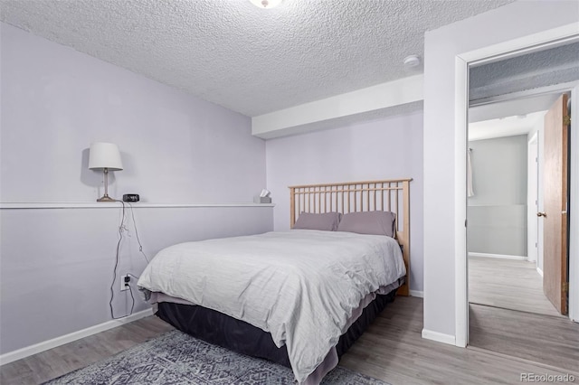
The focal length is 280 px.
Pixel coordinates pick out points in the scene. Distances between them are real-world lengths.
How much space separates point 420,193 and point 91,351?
3.30 metres

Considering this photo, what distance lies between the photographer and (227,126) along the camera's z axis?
148 inches

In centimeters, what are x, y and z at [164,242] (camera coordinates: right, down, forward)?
(-128, 51, 288)

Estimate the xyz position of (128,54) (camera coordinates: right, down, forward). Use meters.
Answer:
(-1.38, -1.18, 2.41)

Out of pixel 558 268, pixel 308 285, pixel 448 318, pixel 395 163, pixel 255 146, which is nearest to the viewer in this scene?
pixel 308 285

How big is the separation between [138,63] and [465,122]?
276cm

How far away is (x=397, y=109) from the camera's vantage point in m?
3.10

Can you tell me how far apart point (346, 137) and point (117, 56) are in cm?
261

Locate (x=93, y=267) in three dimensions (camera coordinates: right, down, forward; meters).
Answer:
(-1.62, 0.63, 2.33)

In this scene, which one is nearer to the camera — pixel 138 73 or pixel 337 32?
pixel 337 32

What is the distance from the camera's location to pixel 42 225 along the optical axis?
2074 millimetres

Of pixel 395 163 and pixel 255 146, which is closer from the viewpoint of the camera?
pixel 395 163

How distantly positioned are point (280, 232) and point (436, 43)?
228 cm

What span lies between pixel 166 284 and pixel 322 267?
1.20 metres

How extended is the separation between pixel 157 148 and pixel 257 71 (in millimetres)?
1288

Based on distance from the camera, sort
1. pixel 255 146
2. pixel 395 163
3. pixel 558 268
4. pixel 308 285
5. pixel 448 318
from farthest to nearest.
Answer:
1. pixel 255 146
2. pixel 395 163
3. pixel 558 268
4. pixel 448 318
5. pixel 308 285

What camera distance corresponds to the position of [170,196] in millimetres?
3016

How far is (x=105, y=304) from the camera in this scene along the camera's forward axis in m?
2.39

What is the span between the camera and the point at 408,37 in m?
2.21

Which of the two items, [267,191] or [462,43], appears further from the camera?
[267,191]

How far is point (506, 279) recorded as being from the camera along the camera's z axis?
358cm

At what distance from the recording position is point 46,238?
2.09 metres

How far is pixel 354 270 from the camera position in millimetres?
1886
